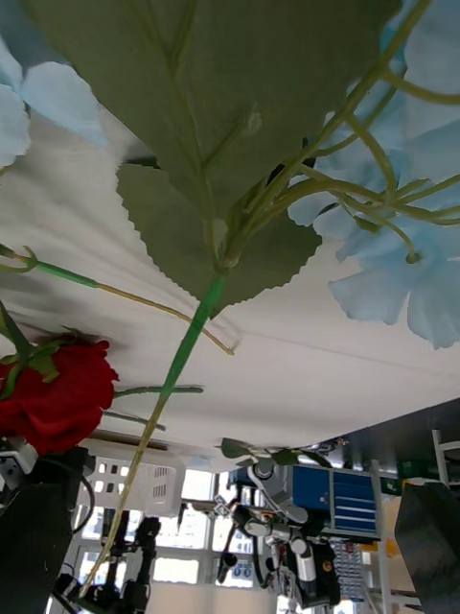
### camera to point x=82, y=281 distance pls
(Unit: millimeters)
It's 181 mm away.

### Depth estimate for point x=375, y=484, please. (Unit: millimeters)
Close to 4299 mm.

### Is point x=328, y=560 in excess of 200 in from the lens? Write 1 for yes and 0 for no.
0

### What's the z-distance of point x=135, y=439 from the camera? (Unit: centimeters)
68.8 cm or so.

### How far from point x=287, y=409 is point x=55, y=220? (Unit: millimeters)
Roughly 323 mm.

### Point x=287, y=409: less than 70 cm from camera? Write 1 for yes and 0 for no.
1

